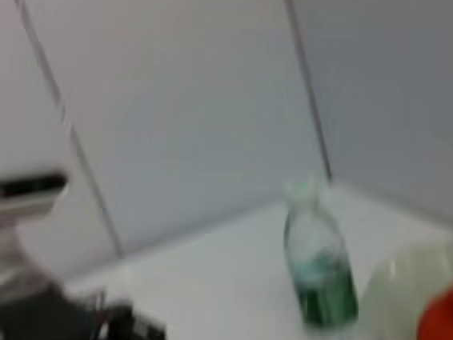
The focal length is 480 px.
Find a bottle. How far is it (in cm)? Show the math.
Position in the image: (318, 265)
Edges: (287, 264), (346, 248)
Size in pixels = √((346 − 287)² + (264 − 248)²) = 61 px
Real size ≈ 5.8 cm
Distance from the camera = focal length × real size ÷ size in pixels = 480 × 5.8 ÷ 61 = 45.6 cm
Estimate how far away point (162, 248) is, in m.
0.82
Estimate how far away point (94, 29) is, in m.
0.73
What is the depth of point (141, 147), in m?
0.80
